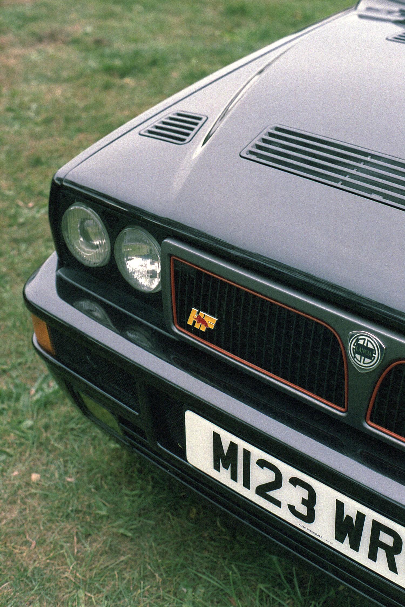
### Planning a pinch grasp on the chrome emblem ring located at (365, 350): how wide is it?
Probably around 7.1 cm.

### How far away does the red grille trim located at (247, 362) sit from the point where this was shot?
I'd say 160.0 cm.

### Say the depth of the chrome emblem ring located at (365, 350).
It's 144.2 cm away.

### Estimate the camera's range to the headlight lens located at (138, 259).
About 171.7 cm from the camera.

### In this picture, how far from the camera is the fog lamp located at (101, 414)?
Close to 191.1 cm.

